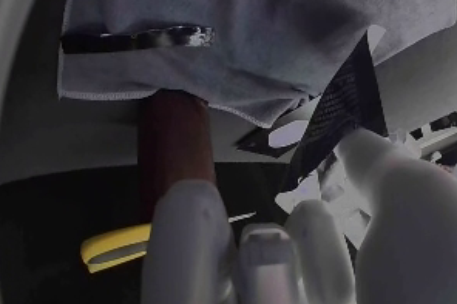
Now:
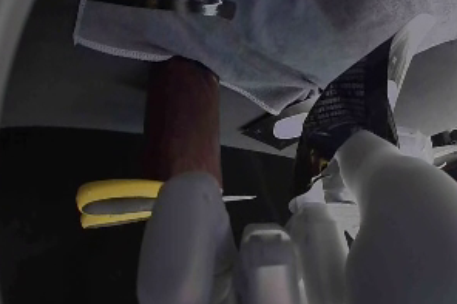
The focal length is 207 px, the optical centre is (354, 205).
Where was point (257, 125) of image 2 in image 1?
[250, 139]
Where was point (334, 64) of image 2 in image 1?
[322, 70]
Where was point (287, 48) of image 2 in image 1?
[272, 62]
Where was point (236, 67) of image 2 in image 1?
[223, 89]
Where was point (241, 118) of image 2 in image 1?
[234, 134]
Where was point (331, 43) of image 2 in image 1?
[316, 51]
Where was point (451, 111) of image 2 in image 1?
[448, 98]
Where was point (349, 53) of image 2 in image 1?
[336, 57]
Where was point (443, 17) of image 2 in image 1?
[431, 8]
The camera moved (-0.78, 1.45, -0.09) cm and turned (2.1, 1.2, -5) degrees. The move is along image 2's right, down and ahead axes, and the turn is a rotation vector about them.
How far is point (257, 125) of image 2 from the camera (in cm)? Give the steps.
Same point in image 1: (250, 139)
Lens distortion: too large to triangulate
Depth by eye ≈ 30.9 cm
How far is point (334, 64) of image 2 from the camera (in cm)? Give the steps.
Same point in image 1: (322, 70)
Lens distortion: too large to triangulate
Depth by eye ≈ 23.7 cm
